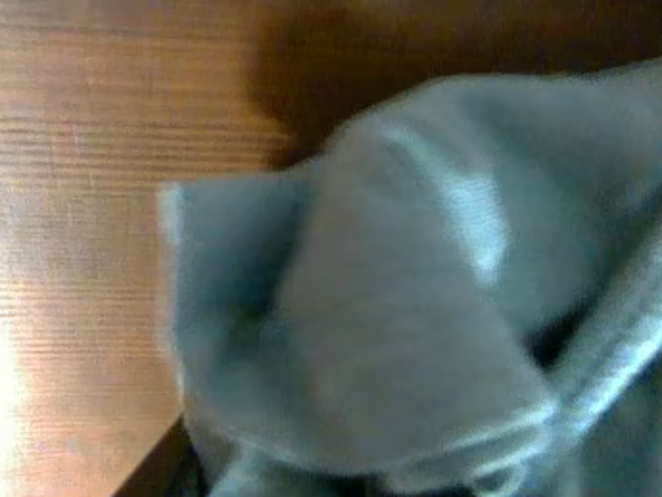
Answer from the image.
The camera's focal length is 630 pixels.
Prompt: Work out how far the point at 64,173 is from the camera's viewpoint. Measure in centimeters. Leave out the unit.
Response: 8.3

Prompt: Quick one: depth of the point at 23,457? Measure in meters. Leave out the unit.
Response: 0.140

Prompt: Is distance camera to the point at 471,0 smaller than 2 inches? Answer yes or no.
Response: No.

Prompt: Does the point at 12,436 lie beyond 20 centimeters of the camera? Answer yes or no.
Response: No.

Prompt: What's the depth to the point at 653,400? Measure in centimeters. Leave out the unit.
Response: 9.8

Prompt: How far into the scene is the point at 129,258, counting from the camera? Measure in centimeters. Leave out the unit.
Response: 9.7

